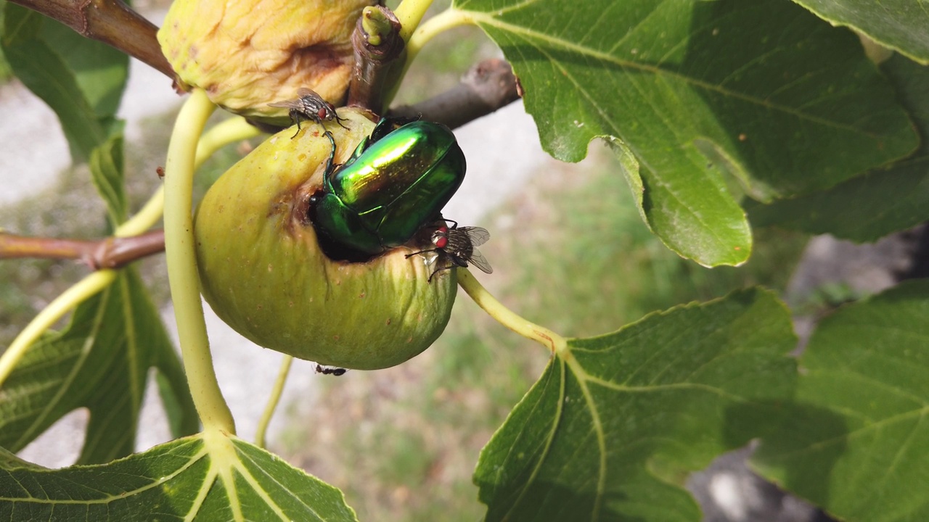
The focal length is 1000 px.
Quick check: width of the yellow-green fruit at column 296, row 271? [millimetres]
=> It's about 28 mm across.
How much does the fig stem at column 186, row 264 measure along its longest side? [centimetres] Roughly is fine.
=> Best guess, 4 cm.
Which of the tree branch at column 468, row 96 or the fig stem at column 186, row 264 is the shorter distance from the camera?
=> That would be the fig stem.
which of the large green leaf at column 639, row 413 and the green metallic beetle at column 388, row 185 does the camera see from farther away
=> The more distant is the large green leaf.
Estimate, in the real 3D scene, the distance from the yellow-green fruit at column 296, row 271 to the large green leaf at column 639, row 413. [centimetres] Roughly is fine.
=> Best guess: 5 cm.
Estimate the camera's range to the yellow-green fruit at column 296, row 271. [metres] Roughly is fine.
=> Close to 0.10 m.
